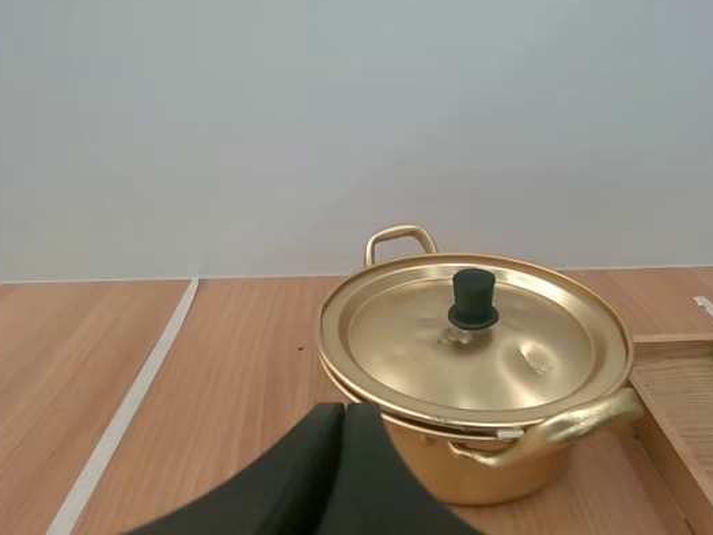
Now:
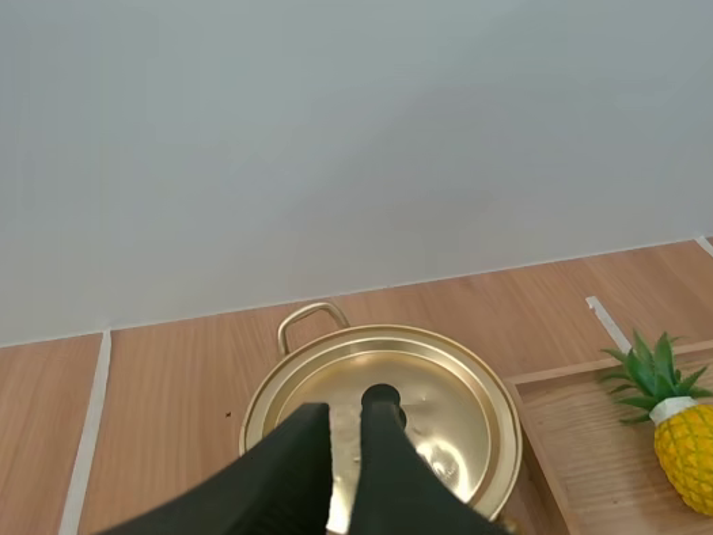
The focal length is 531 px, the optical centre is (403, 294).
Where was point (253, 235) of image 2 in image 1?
[350, 190]
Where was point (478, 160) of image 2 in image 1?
[580, 134]
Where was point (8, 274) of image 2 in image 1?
[123, 201]
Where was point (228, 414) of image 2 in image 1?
[300, 349]
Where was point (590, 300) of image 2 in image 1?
[698, 299]
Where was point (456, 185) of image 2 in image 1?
[556, 160]
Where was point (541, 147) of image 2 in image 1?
[646, 126]
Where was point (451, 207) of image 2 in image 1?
[549, 184]
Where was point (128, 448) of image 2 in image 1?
[195, 364]
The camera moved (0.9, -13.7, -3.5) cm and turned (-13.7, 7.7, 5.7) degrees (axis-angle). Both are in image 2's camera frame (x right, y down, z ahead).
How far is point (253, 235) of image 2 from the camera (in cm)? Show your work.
Same point in image 1: (350, 190)
Lens distortion: small
With the camera's turn undone = (350, 190) rotated by (13.7, -7.7, -5.7) degrees = (251, 55)
Shift in y = 55 - 235 = -180 px
Pixels from centre = 55 - 294 = -239 px
Depth = (focal length * move down - pixels from centre * move ahead) / shift = (531 * (-13.7) - (-239) * (-3.5)) / (-180) = (-7274.7 - 836.5) / (-180) = -8111.2 / (-180) = 45.1 cm
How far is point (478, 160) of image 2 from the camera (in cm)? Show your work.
Same point in image 1: (580, 134)
Lens distortion: small
With the camera's turn undone = (580, 134) rotated by (13.7, -7.7, -5.7) degrees = (494, -25)
Shift in y = -25 - 160 = -185 px
Pixels from centre = -25 - 294 = -319 px
Depth = (focal length * move down - pixels from centre * move ahead) / shift = (531 * (-13.7) - (-319) * (-3.5)) / (-185) = (-7274.7 - 1116.5) / (-185) = -8391.2 / (-185) = 45.4 cm
